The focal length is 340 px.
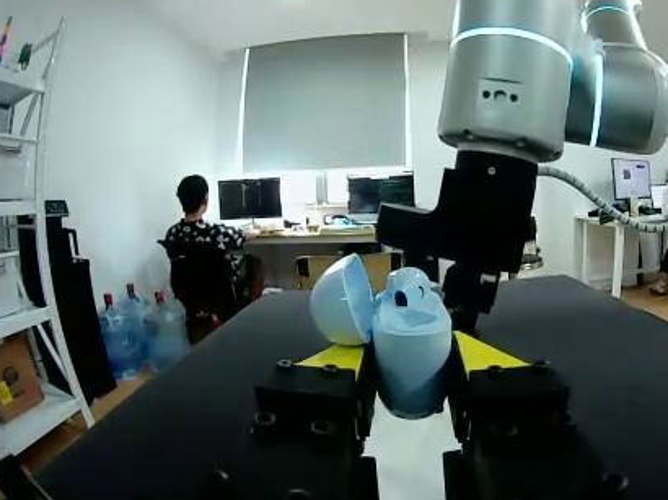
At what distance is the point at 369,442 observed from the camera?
9.52 inches

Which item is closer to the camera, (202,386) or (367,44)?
(202,386)

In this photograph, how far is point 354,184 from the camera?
2716 millimetres

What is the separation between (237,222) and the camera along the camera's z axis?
282.4 centimetres

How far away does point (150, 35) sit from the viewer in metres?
1.96

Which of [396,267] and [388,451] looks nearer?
[388,451]

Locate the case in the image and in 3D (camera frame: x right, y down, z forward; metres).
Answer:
(411, 333), at (0.022, 0.025, 0.098)

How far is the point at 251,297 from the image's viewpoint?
7.967 feet

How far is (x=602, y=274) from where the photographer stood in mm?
2277

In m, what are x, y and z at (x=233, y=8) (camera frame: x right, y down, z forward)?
(-0.892, -1.784, 2.107)

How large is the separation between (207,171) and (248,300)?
1.32 metres

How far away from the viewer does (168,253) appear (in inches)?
77.54

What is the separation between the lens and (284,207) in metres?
2.96

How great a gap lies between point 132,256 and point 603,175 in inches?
149.79

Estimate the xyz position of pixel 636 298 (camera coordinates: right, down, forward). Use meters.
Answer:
(2.375, 0.503, 1.962)

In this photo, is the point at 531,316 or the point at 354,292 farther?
the point at 531,316

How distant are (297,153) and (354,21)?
49.45 inches

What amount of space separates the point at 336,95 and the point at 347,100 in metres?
0.11
